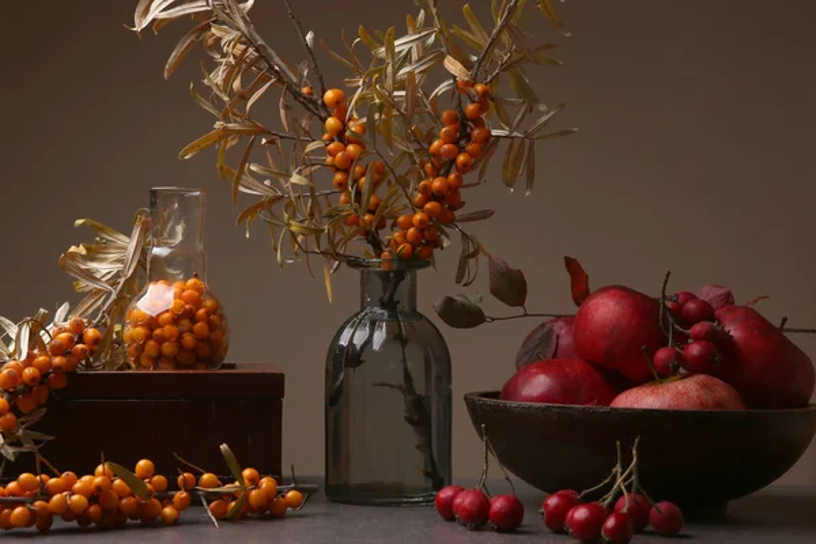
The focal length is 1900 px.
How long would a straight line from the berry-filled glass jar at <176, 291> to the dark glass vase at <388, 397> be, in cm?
roughly 13.3 cm
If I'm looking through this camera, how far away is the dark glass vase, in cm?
roughly 101.7 cm
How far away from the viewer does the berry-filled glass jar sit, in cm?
roughly 104.6 cm
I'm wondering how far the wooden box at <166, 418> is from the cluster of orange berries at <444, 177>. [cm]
roughly 19.7 cm
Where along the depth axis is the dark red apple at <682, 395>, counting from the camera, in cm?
roughly 94.0 cm
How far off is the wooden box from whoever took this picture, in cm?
roughly 102.0 cm
